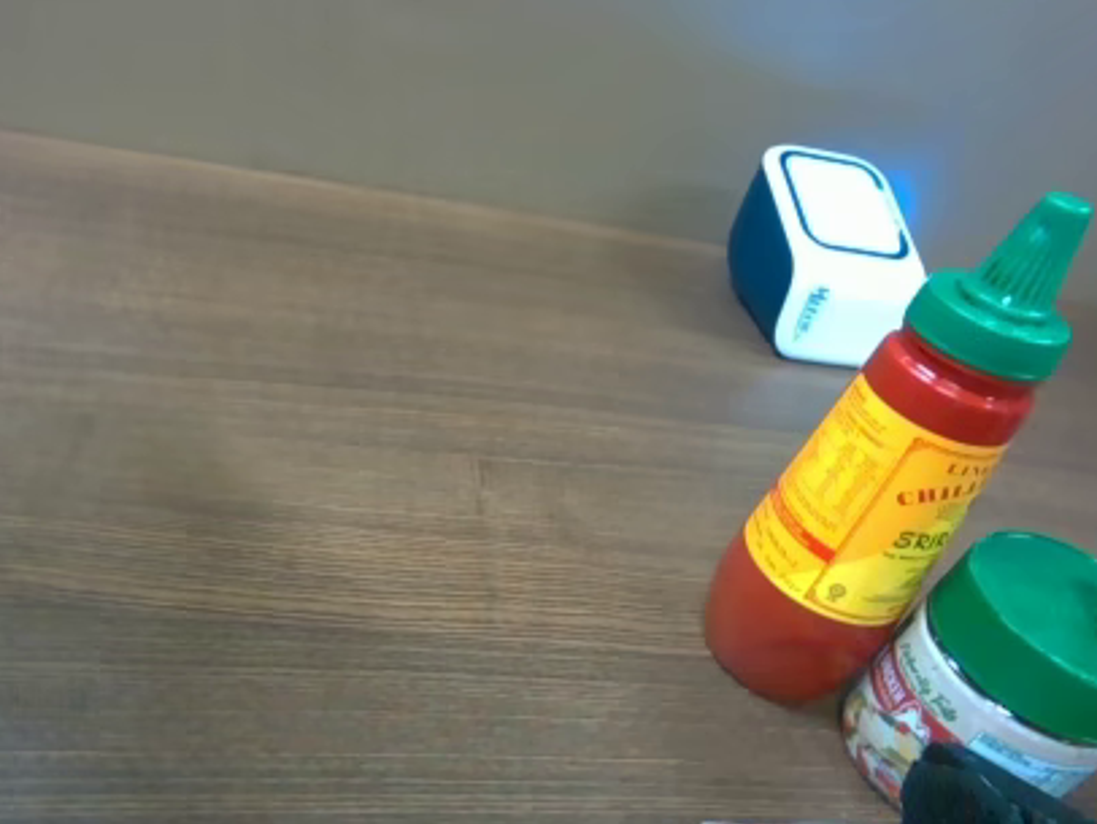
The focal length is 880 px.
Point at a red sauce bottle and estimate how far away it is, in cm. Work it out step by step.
Location: (838, 547)
Opposite edges: (743, 681), (1088, 210)
Apparent span = √((1088 − 743)² + (681 − 210)²) = 584 px
Real span ≈ 17.8 cm
Depth = focal length × real span ÷ apparent span = 880 × 17.8 ÷ 584 = 26.8 cm
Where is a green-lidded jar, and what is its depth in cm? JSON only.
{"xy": [1030, 671], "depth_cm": 24.2}
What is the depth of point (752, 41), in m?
0.55
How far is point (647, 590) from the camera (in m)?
0.35
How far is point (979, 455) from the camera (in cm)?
25.3
